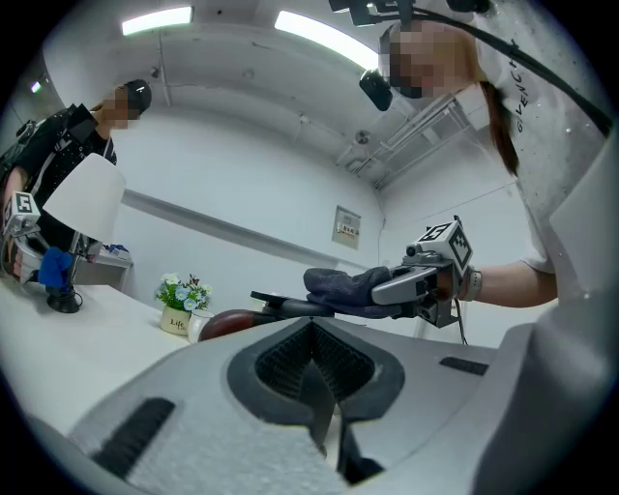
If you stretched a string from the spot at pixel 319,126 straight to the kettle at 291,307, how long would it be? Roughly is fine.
about 245 centimeters
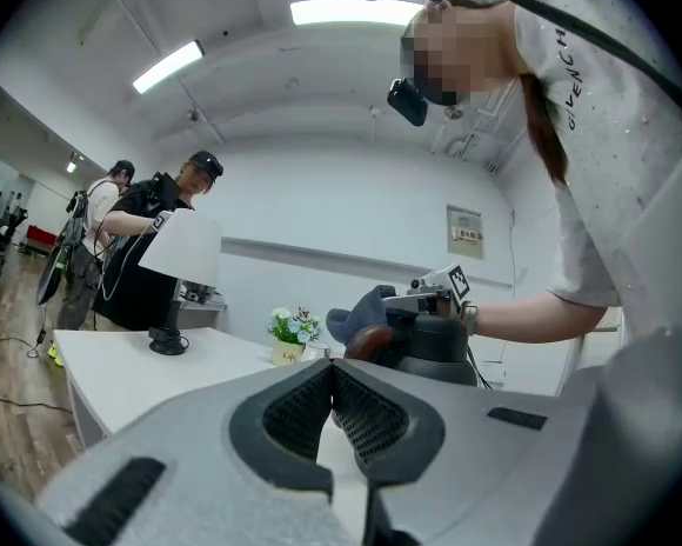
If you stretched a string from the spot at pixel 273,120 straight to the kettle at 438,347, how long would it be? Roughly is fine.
about 306 centimeters
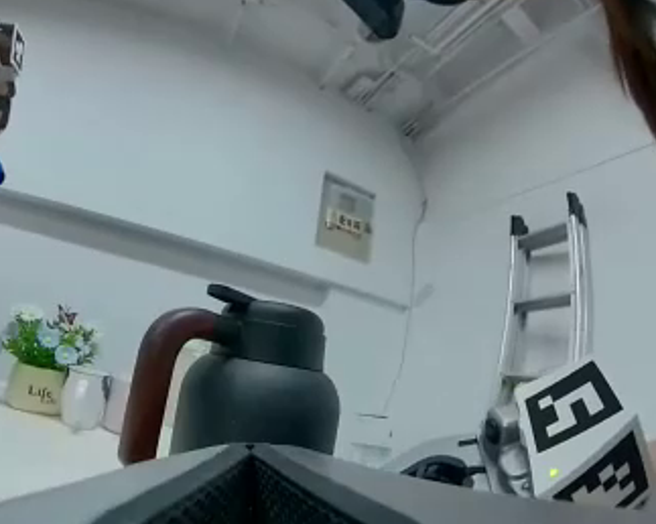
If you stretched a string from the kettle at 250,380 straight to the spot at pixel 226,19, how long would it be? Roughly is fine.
about 271 centimeters
